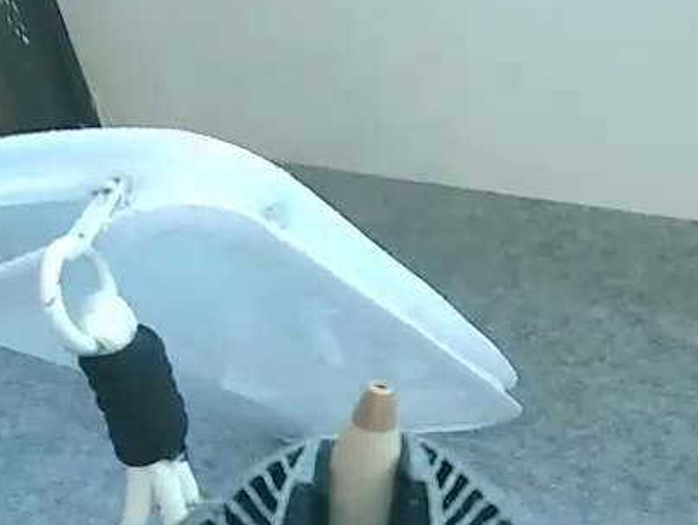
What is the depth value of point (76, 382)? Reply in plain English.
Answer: Roughly 44.6 cm.
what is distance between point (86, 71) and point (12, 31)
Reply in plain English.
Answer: Roughly 7.1 cm in a straight line.
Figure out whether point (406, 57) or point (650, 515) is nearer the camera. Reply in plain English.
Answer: That would be point (650, 515).
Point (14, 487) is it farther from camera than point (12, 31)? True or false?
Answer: False
